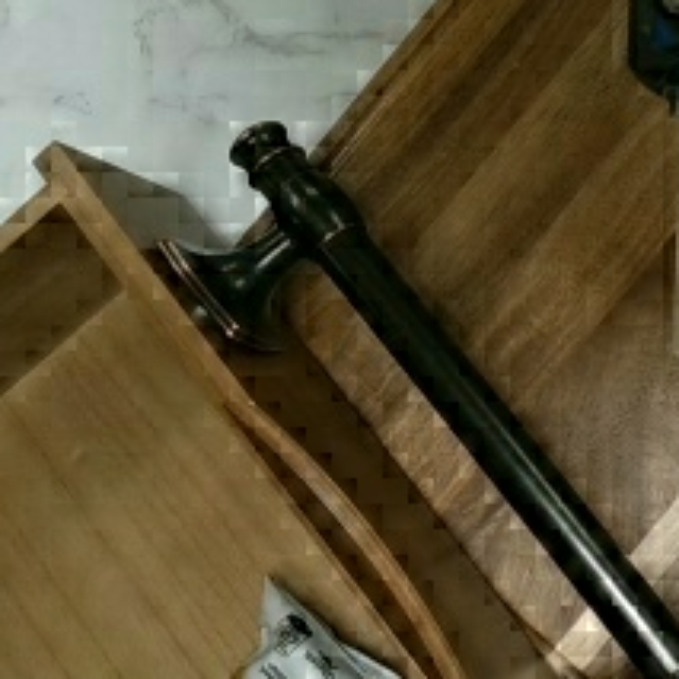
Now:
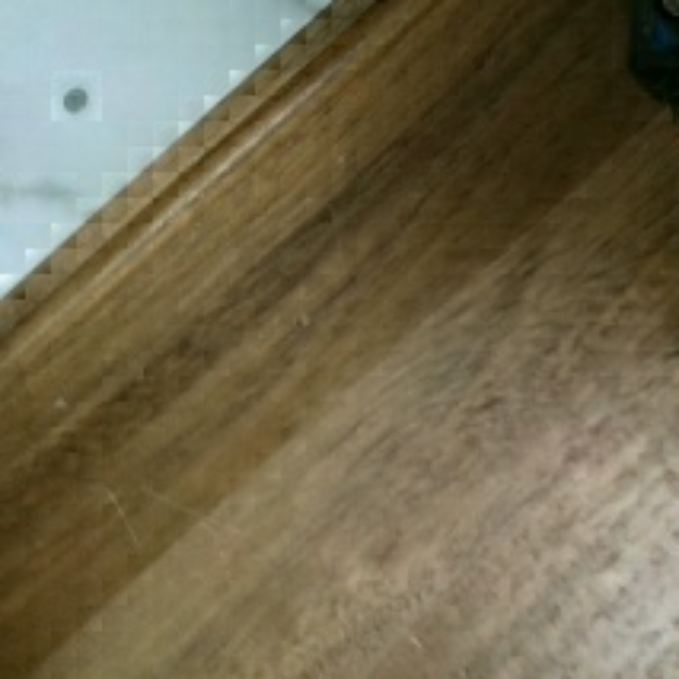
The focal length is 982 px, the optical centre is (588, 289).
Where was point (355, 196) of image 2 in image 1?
[527, 5]
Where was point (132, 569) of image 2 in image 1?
[456, 182]
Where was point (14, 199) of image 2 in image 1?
[351, 40]
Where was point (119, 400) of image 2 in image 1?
[435, 113]
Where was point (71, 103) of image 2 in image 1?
out of view
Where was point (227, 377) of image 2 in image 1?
[483, 95]
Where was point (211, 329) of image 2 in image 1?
[471, 75]
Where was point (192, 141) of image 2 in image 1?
out of view
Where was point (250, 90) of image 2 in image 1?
out of view
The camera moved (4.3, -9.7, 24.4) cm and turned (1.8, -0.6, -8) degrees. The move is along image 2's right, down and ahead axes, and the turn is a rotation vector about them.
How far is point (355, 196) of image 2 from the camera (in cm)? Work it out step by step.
In image 1: (527, 5)
Lens distortion: small
Corrected for the turn = (527, 5) rotated by (-1.8, 0.6, 8) degrees = (575, 33)
Shift in x = 575 − 355 = 220 px
Pixels from centre = 575 − 588 = -13 px
Depth = (focal length × move right − pixels from centre × move ahead) ÷ shift = (982 × 4.3 − (-13) × 24.4) ÷ 220 = (4222.6 − (-317.2)) ÷ 220 = 4539.8 ÷ 220 = 20.6 cm
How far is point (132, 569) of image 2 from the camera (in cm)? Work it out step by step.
In image 1: (456, 182)
Lens distortion: small
Corrected for the turn = (456, 182) rotated by (-1.8, 0.6, 8) degrees = (481, 197)
Shift in y = 197 − 569 = -372 px
Pixels from centre = 197 − 289 = -92 px
Depth = (focal length × move down − pixels from centre × move ahead) ÷ shift = (982 × (-9.7) − (-92) × 24.4) ÷ (-372) = (-9525.4 − (-2244.8)) ÷ (-372) = -7280.6 ÷ (-372) = 19.6 cm
